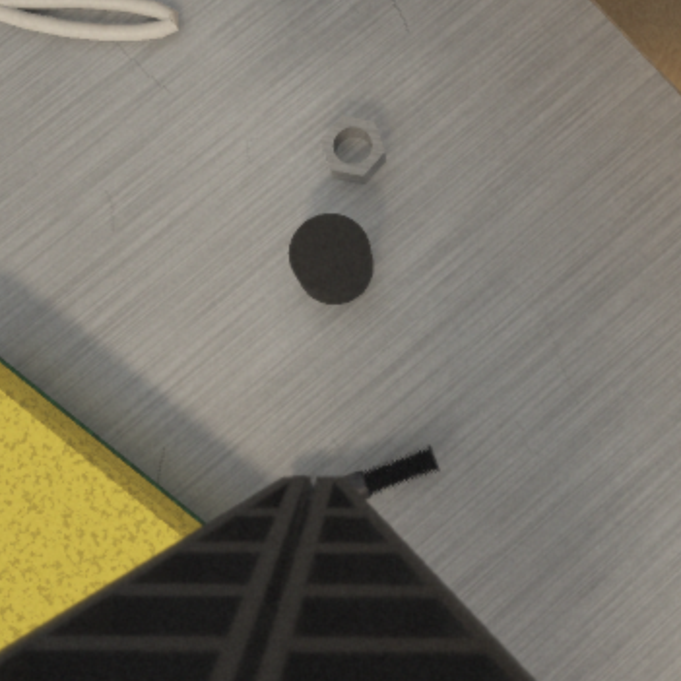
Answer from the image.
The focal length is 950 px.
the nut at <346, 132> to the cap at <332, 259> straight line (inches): 1.6
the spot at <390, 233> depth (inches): 10.5
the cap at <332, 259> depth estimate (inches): 9.8
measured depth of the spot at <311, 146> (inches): 10.7
